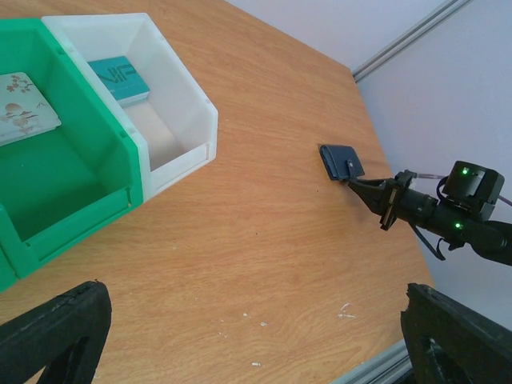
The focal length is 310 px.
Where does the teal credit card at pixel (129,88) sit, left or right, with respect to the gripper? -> Left.
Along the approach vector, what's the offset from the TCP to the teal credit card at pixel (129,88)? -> 12.1 in.
